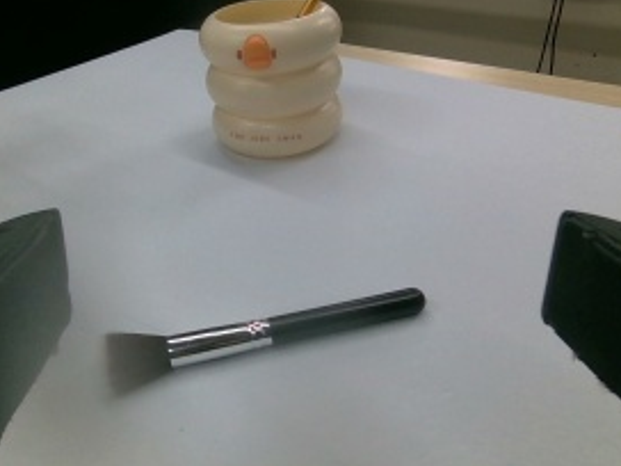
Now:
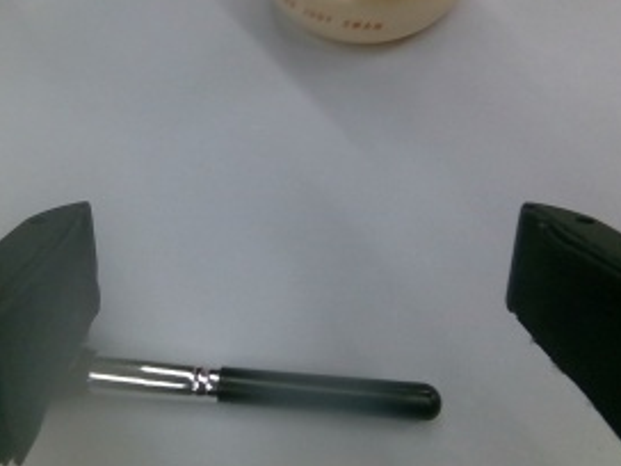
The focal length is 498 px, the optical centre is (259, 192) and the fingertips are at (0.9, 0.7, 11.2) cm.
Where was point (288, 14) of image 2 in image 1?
[237, 149]
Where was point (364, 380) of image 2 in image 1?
[368, 298]
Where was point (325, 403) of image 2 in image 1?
[348, 316]
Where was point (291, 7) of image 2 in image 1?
[241, 140]
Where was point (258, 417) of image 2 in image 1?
[303, 347]
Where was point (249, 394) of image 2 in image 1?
[293, 328]
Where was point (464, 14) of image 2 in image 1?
[348, 135]
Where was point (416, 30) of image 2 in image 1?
[323, 142]
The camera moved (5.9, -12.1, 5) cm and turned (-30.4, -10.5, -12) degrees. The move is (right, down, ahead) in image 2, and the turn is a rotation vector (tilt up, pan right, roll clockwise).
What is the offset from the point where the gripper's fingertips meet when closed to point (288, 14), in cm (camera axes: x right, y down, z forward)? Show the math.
Match in image 1: (237, 149)
Lens distortion: small
Corrected for the turn = (237, 149) rotated by (30.4, 10.5, 12) degrees = (380, -156)
Shift in y = -156 − 14 = -170 px
Pixels from centre = -156 − 192 = -348 px
Depth = (focal length × move down − pixels from centre × move ahead) / shift = (498 × (-12.1) − (-348) × 5) / (-170) = (-6025.8 − (-1740)) / (-170) = -4285.8 / (-170) = 25.2 cm
Right of the camera = (x − centre x) × depth / focal length = (288 − 259) × 25.2 / 498 = 1.5 cm
Down from the camera = (y − centre y) × depth / focal length = (14 − 192) × 25.2 / 498 = -9.0 cm
Offset = (right, down, depth) − fingertips = (1.5, -9.0, 25.2) − (0.9, 0.7, 11.2) = (0.6, -9.7, 14.0) cm
Would the fingertips close on that exact spot? no
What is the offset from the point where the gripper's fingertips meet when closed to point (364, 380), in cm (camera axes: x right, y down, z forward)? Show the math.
Match in image 1: (368, 298)
Lens distortion: small
Corrected for the turn = (368, 298) rotated by (30.4, 10.5, 12) degrees = (476, 59)
Shift in y = 59 − 380 = -321 px
Pixels from centre = 59 − 192 = -133 px
Depth = (focal length × move down − pixels from centre × move ahead) / shift = (498 × (-12.1) − (-133) × 5) / (-321) = (-6025.8 − (-665)) / (-321) = -5360.8 / (-321) = 16.7 cm
Right of the camera = (x − centre x) × depth / focal length = (364 − 259) × 16.7 / 498 = 3.5 cm
Down from the camera = (y − centre y) × depth / focal length = (380 − 192) × 16.7 / 498 = 6.3 cm
Offset = (right, down, depth) − fingertips = (3.5, 6.3, 16.7) − (0.9, 0.7, 11.2) = (2.6, 5.6, 5.5) cm
Would the fingertips close on that exact spot? no
